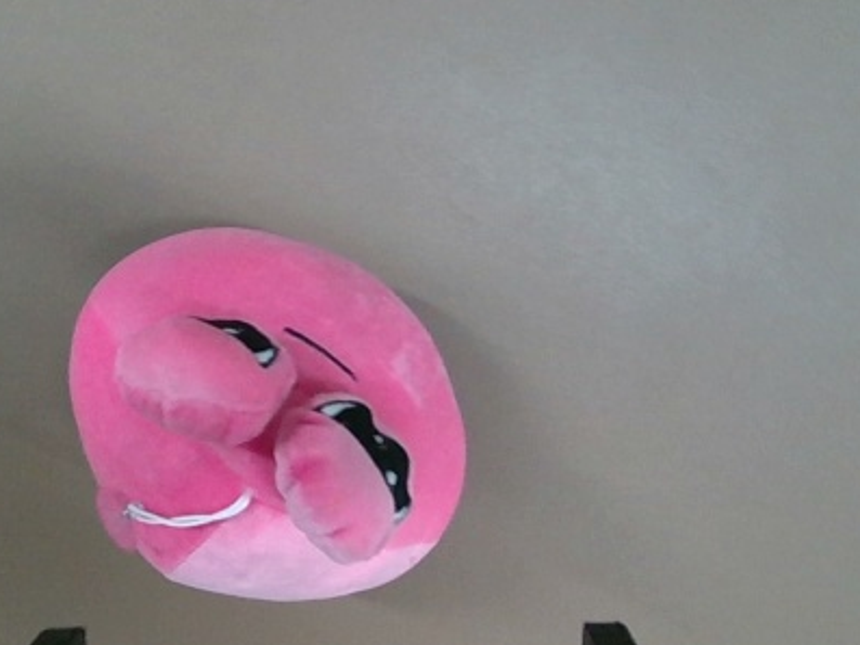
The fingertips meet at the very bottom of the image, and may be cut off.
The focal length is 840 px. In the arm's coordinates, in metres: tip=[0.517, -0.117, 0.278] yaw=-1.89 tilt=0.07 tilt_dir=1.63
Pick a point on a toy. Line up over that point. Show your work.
Toy: pixel (269, 420)
Going straight down, the gripper lands at: (377, 471)
Error right in the picture: about -0.034 m
Error up in the picture: about 0.018 m
Picture right, in the arm's axes = (cos(yaw), sin(yaw)) = (cos(-1.89), sin(-1.89)) = (-0.314, -0.949)
Picture up, in the arm's axes = (-sin(yaw), cos(yaw)) = (0.949, -0.314)
Move = error right * picture right + error up * picture up = -0.034 * (-0.314, -0.949) + 0.018 * (0.949, -0.314) = (0.028, 0.027) m
Goal = tip + move = (0.517, -0.117) + (0.028, 0.027) = (0.545, -0.090) m
Distance to move = sqrt(0.028^2 + 0.027^2) = 0.039 m
Lined up before the move (within 0.02 m)? 0.039 >= 0.02, so no
